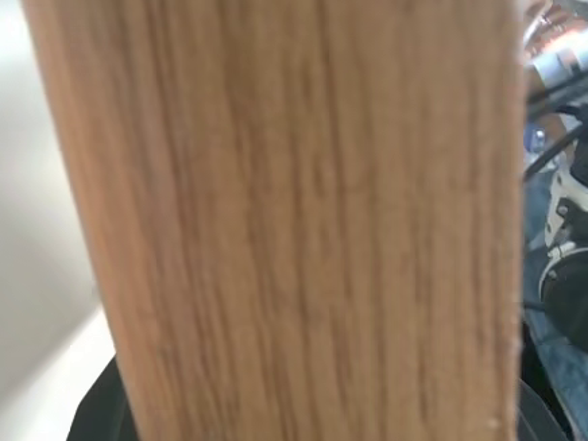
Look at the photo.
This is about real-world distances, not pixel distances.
pixel <107, 370> to pixel <355, 390> dist: 4 centimeters
viewer distance to pixel <101, 401>: 7 centimeters
pixel <289, 371> range from camera: 5 centimeters
depth at pixel <205, 428>: 5 centimeters
line length pixel <289, 371> to pixel <86, 417>: 3 centimeters
pixel <107, 370> distance from lens: 7 centimeters
pixel <111, 24> z-depth: 5 centimeters
